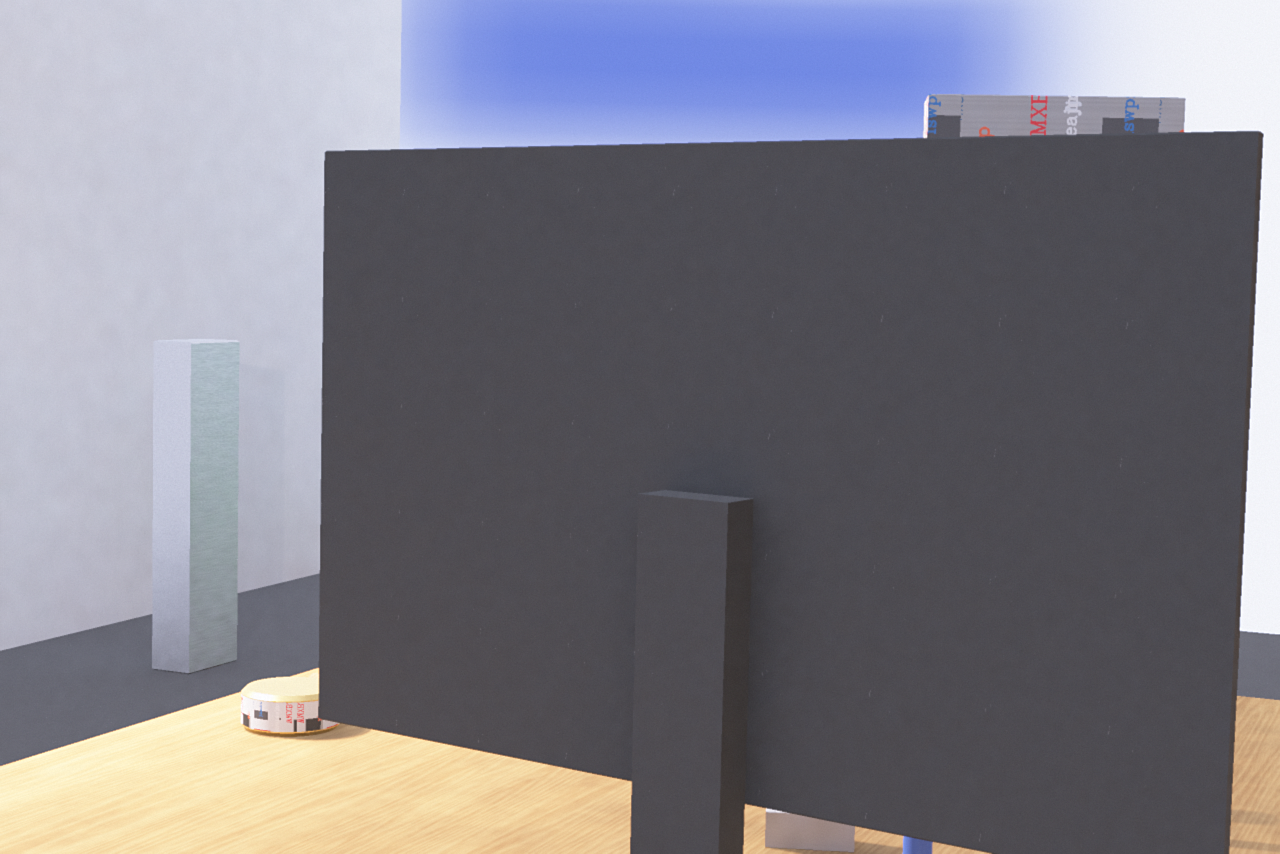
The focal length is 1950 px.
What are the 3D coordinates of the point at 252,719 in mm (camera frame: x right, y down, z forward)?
(-326, 246, 1646)

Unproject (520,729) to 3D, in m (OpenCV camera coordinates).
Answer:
(-0.068, 0.171, 1.106)

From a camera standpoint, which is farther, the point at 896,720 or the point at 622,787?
the point at 622,787

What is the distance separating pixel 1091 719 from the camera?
913mm

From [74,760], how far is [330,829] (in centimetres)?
28.9

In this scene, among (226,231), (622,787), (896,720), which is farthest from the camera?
(226,231)

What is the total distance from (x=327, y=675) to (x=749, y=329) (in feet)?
1.201

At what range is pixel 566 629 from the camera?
1.084 metres

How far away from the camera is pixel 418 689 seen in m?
1.148

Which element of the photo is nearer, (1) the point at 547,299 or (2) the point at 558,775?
(1) the point at 547,299

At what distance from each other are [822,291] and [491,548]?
0.846ft

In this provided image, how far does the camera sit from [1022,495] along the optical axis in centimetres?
92.7

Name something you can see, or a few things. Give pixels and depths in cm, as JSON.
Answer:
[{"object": "block", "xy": [806, 833], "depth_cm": 135.1}]

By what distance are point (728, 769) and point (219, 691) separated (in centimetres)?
373.4

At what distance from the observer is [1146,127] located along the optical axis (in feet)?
4.169

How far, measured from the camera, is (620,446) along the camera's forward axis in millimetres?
1057

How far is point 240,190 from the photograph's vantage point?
230.27 inches

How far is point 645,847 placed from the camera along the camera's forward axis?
40.50 inches
